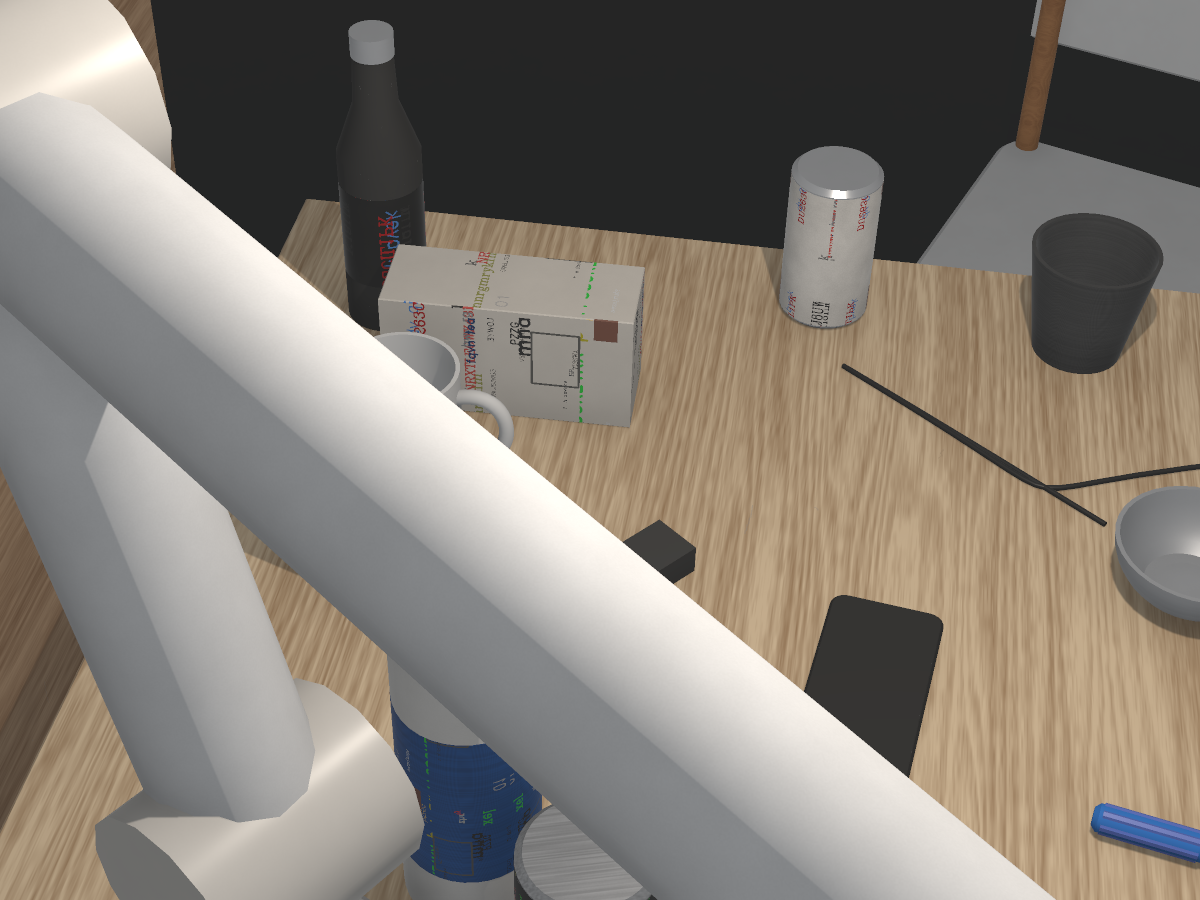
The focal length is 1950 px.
**Question:** The can at pixel column 830, row 236 is how far from the bottle at pixel column 376, row 172? Use a full sentence.
**Answer:** The real-world distance between the bottle at pixel column 376, row 172 and the can at pixel column 830, row 236 is approximately 0.32 meters.

**Question:** 2 meters — is the cup at pixel column 1085, row 311 closer than that to the camera?
**Answer:** Yes.

**Question:** please estimate depth for the bottle at pixel column 376, row 172
Use a full sentence.
**Answer:** The picture puts the bottle at pixel column 376, row 172 at a depth of 1.34 meters.

